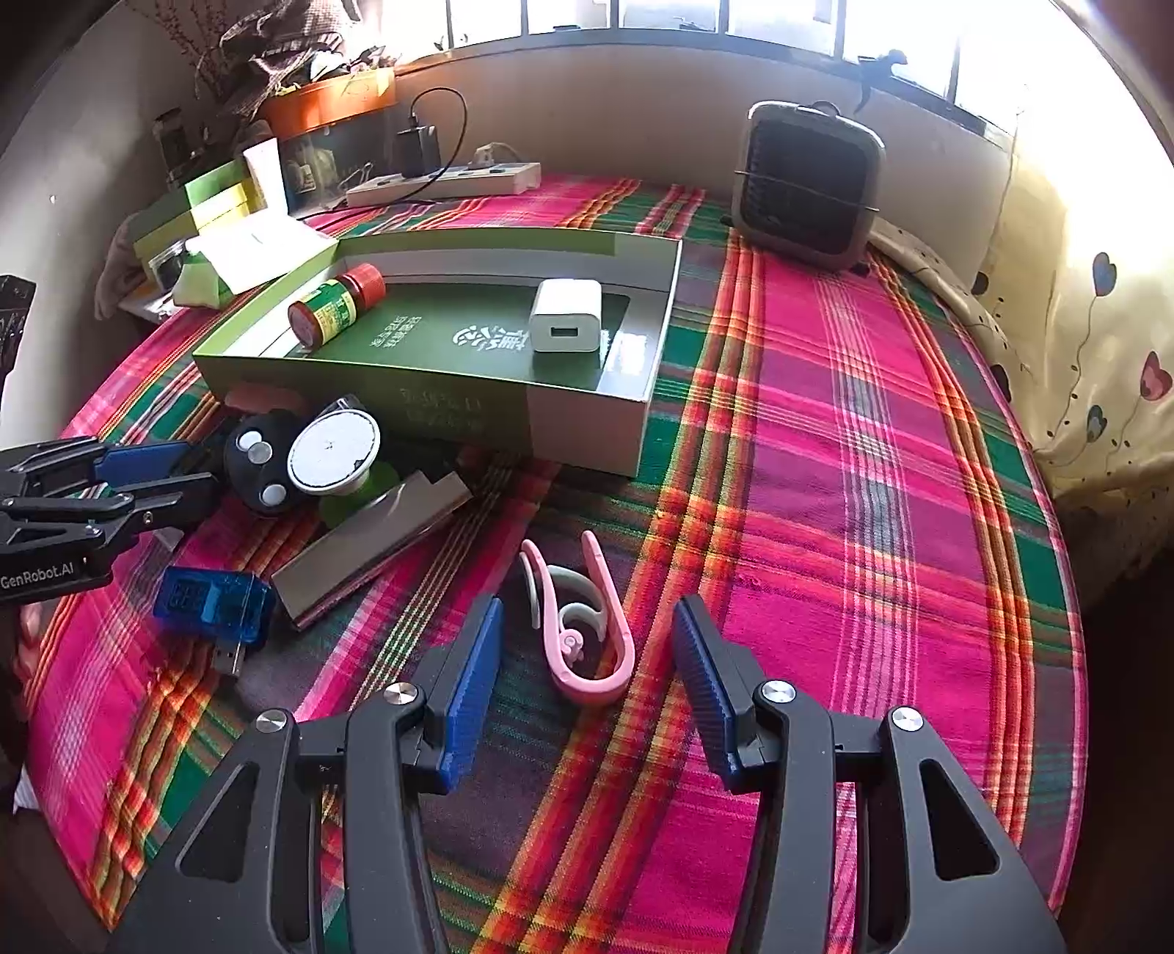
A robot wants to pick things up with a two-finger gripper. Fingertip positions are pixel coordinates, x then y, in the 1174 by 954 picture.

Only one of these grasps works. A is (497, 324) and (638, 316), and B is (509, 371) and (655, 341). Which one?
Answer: A

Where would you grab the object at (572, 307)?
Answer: [[516, 327], [621, 327]]

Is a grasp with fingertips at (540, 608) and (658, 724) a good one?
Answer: No

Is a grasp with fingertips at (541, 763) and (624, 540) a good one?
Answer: No

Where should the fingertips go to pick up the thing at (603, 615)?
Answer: [[517, 658], [641, 593]]

